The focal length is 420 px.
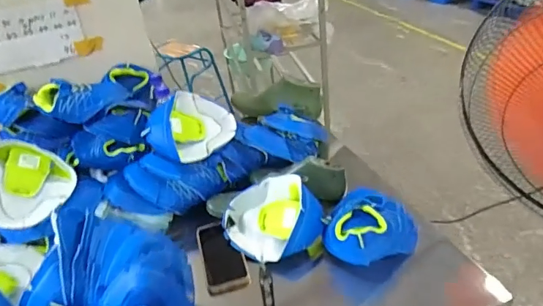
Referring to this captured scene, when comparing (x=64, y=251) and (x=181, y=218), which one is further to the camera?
(x=181, y=218)

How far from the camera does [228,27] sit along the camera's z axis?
2510 millimetres

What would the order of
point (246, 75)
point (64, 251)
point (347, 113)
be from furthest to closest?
point (347, 113)
point (246, 75)
point (64, 251)

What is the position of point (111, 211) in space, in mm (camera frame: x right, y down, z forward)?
(-332, 122, 879)

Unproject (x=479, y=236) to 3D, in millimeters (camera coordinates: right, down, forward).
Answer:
(890, 358, 1809)

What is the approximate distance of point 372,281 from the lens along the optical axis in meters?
0.763

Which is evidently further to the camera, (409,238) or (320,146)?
(320,146)

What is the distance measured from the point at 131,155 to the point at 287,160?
1.122 ft

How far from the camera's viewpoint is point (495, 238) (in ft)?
5.866

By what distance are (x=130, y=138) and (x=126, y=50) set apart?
0.805 ft

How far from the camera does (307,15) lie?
1669 millimetres

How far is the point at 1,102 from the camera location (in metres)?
0.896

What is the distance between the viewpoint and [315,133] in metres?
1.013

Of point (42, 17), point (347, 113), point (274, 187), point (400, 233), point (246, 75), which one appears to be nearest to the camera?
point (400, 233)

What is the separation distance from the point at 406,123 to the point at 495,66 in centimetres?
166.2

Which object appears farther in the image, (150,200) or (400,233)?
(150,200)

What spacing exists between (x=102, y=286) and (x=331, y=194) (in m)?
0.461

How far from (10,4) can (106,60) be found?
217 mm

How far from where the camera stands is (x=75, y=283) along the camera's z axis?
652 millimetres

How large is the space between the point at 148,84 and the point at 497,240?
1558 mm

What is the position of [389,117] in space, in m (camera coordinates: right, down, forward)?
(0.691, -0.207, 2.473)

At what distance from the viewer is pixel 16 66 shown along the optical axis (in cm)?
96.0

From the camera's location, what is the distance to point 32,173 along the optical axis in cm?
82.8
